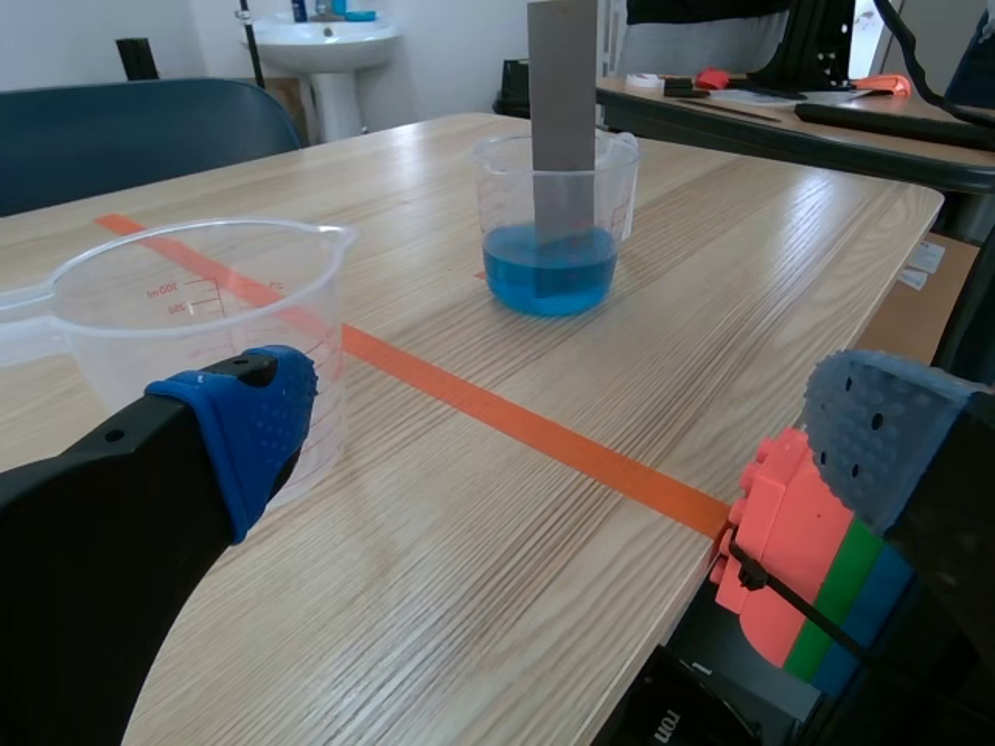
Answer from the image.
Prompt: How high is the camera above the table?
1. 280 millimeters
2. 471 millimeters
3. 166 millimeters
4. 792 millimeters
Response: 3

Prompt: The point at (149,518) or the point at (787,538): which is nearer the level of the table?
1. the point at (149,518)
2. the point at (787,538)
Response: 2

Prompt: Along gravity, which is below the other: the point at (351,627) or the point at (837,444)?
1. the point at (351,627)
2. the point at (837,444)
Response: 1

